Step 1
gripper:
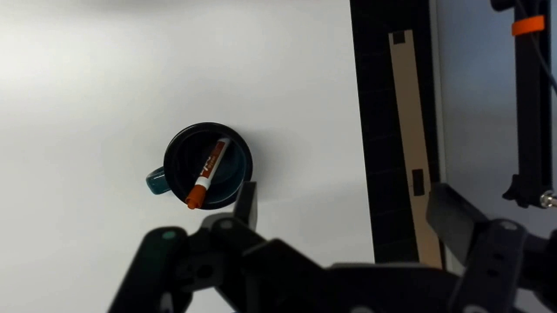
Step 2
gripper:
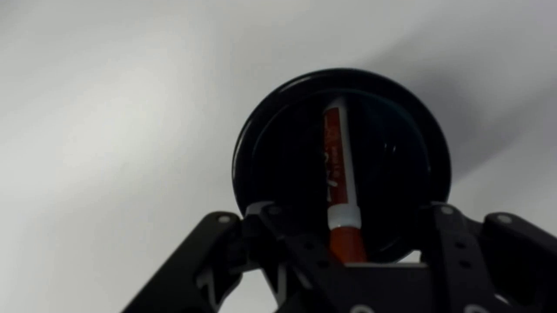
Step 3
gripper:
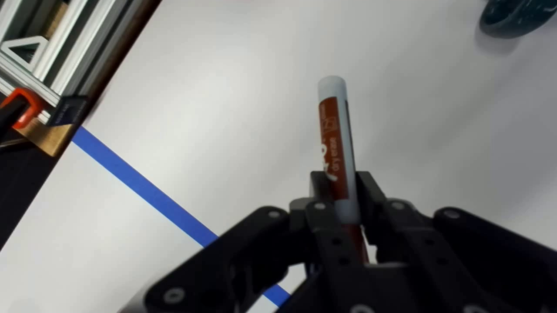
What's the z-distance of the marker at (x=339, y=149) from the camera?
16.3 cm
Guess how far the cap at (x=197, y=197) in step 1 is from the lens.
36.5 cm
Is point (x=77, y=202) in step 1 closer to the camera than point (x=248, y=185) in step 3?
no
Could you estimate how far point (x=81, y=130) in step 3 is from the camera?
37.3 cm
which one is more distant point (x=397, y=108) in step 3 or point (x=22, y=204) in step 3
point (x=22, y=204) in step 3
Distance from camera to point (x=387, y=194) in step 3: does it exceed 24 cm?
yes
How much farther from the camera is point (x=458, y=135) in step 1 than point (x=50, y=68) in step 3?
93.3 cm
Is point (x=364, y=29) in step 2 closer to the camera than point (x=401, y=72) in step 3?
yes
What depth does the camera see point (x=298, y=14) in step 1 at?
45.5 cm
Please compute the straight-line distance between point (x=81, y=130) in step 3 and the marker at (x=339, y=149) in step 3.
33.8 cm
